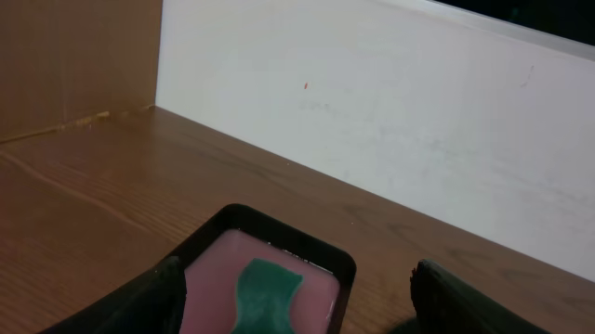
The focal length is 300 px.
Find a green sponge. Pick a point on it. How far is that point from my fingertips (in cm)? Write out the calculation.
Where the fingertips would meet: at (296, 274), depth ~ 9.5 cm
Green sponge: at (267, 286), depth ~ 31.8 cm
Ahead = object depth - fingertip depth = 31.8 - 9.5 = 22.3 cm
Right of the fingertips ~ -3.3 cm
Down from the fingertips ~ 9.1 cm
Straight-line distance = sqrt(ahead**2 + right**2 + down**2) = sqrt(22.3**2 + (-3.3)**2 + 9.1**2) = 24.3 cm
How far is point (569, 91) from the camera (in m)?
0.48
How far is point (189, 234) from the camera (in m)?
0.39
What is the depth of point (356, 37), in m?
0.55
